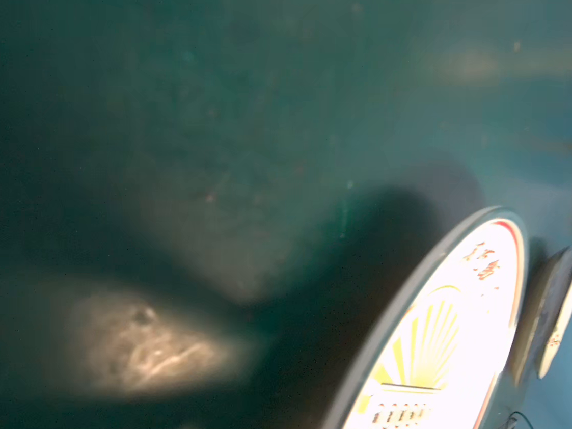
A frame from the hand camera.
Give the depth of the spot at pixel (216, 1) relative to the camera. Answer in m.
0.063 m

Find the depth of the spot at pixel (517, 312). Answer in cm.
18.0 cm

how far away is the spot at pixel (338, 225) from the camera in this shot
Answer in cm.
9.1 cm

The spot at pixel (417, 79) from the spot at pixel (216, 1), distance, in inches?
2.5 in

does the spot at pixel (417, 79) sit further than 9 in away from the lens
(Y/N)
N

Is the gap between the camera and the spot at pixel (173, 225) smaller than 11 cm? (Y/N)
Y

